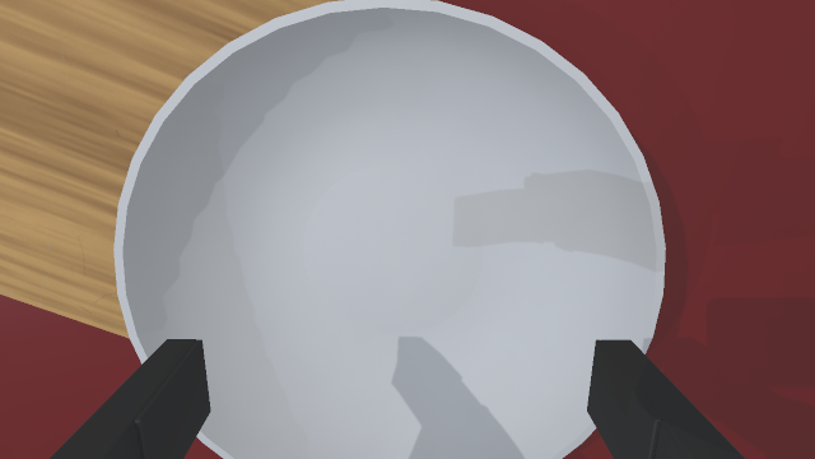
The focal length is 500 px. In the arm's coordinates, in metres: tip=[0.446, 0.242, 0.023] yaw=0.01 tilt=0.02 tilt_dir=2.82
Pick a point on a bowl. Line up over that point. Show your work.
Bowl: pixel (390, 236)
Spot straight below the gripper: (405, 255)
Offset right in the image ~ -0.006 m
Offset up in the image ~ 0.008 m
Image right, in the arm's axes = (cos(yaw), sin(yaw)) = (cos(0.01), sin(0.01)) = (1.000, 0.010)
Image up, in the arm's axes = (-sin(yaw), cos(yaw)) = (-0.010, 1.000)
Move = offset right * image right + offset up * image up = -0.006 * (1.000, 0.010) + 0.008 * (-0.010, 1.000) = (-0.006, 0.008) m
Goal = tip + move = (0.446, 0.242) + (-0.006, 0.008) = (0.440, 0.250) m
Length of the move = sqrt((-0.006)**2 + 0.008**2) = 0.010 m
Lined up before moving (within 0.02 m)? 0.010 < 0.02, so yes
